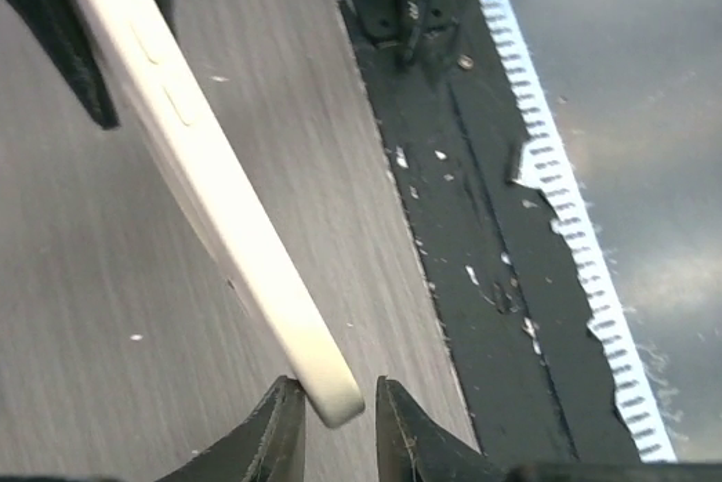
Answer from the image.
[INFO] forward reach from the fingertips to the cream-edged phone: 1.7 inches
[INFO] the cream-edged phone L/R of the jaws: left
